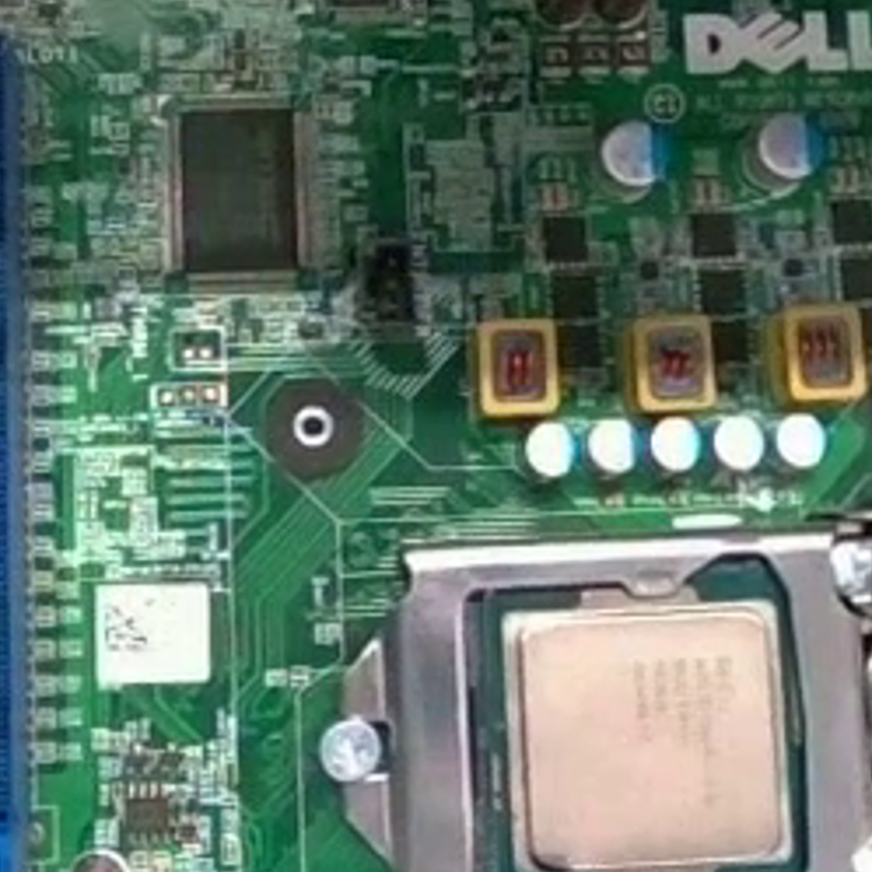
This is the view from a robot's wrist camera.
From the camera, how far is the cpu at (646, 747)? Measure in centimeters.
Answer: 16
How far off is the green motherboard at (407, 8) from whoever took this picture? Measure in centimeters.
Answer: 17
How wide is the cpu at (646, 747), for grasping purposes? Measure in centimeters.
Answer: 3
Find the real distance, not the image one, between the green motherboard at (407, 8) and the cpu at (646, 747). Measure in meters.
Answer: 0.09
